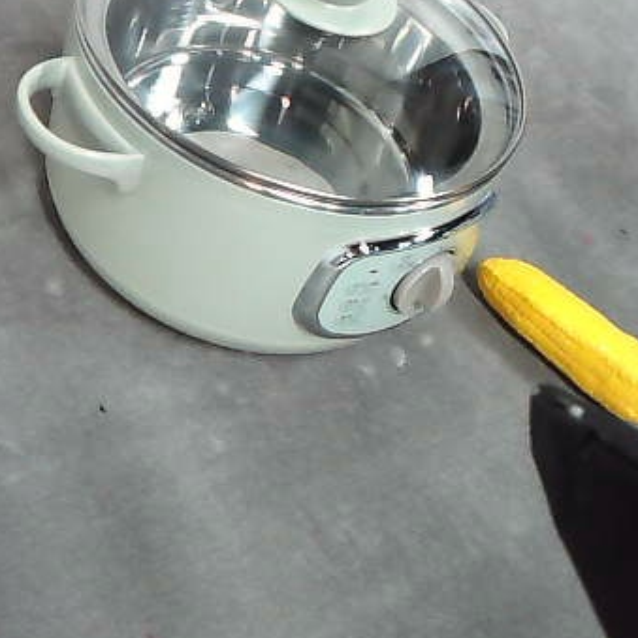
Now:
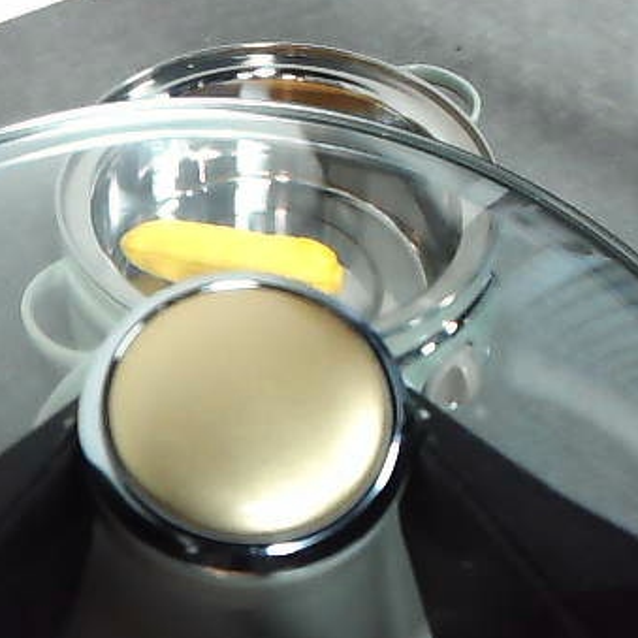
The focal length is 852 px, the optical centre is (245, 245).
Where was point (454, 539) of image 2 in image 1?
on the gripper
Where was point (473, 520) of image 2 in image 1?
on the gripper
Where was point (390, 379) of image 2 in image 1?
moved
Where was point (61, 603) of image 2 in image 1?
on the gripper
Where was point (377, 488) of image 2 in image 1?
moved
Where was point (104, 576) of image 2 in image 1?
moved
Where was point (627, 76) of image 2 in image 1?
[623, 87]
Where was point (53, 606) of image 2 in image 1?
on the gripper
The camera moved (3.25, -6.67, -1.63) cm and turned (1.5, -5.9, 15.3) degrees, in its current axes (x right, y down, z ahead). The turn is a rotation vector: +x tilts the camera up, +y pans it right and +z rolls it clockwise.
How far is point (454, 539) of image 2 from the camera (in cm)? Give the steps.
Same point in image 1: it moves with the camera, so can't triangulate
Estimated depth ≈ 9.9 cm
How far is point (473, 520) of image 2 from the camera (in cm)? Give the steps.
Same point in image 1: it moves with the camera, so can't triangulate
Estimated depth ≈ 9.3 cm
